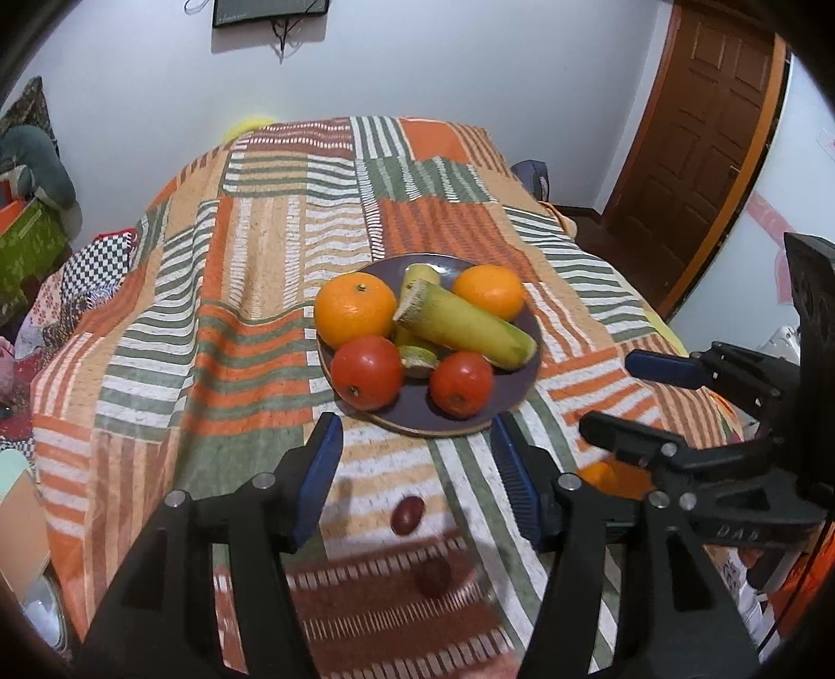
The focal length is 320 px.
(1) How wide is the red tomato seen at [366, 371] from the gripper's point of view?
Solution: Maybe 46 mm.
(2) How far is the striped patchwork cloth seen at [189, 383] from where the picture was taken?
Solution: That's 192 mm.
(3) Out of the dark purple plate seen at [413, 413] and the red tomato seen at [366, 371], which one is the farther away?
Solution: the dark purple plate
